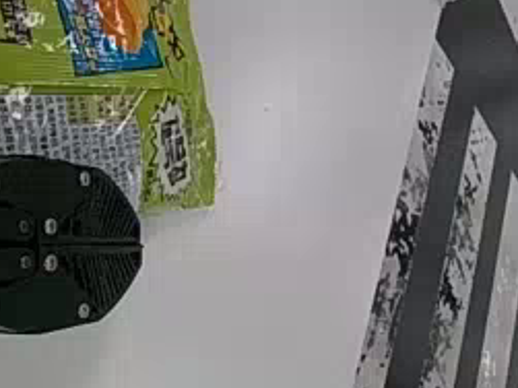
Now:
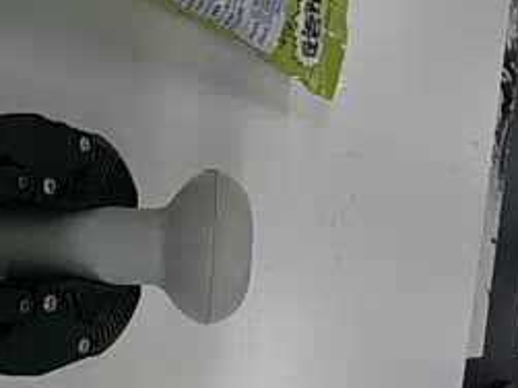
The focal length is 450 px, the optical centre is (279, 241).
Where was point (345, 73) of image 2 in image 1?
[138, 324]
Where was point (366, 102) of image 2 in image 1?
[166, 363]
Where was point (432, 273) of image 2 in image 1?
out of view
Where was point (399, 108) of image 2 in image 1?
[220, 366]
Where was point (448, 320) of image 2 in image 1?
out of view
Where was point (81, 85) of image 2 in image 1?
out of view
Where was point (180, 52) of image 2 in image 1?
out of view
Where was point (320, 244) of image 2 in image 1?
out of view
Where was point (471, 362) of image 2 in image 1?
out of view
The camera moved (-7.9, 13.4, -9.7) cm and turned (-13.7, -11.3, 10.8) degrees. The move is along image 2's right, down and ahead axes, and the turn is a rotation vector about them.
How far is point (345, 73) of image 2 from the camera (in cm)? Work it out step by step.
In image 1: (138, 324)
Lens distortion: small
Without the rotation = (138, 324) rotated by (13.7, 11.3, -10.8) degrees = (240, 230)
Shift in y = 230 − 73 = 157 px
Pixels from centre = 230 − 241 = -11 px
Depth = (focal length × move down − pixels from centre × move ahead) ÷ shift = (450 × 13.4 − (-11) × (-9.7)) ÷ 157 = (6030 − 106.7) ÷ 157 = 5923.3 ÷ 157 = 37.7 cm
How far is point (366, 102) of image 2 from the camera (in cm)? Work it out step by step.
In image 1: (166, 363)
Lens distortion: small
Without the rotation = (166, 363) rotated by (13.7, 11.3, -10.8) degrees = (273, 261)
Shift in y = 261 − 102 = 159 px
Pixels from centre = 261 − 241 = 20 px
Depth = (focal length × move down − pixels from centre × move ahead) ÷ shift = (450 × 13.4 − 20 × (-9.7)) ÷ 159 = (6030 − (-194)) ÷ 159 = 6224 ÷ 159 = 39.1 cm
